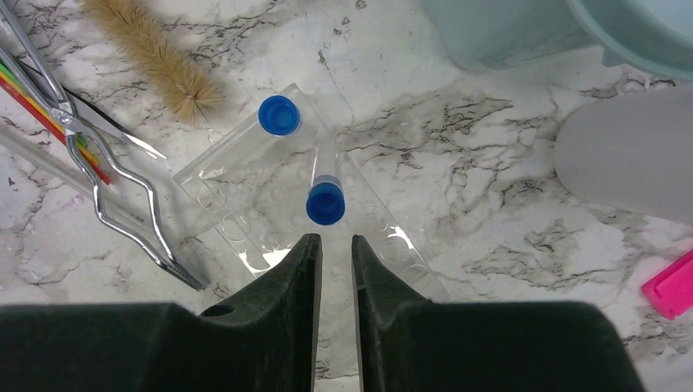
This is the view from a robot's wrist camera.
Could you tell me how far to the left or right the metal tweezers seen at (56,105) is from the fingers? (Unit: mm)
154 left
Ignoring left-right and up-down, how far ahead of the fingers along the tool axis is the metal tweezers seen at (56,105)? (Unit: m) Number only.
0.081
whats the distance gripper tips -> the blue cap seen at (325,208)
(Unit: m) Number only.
0.031
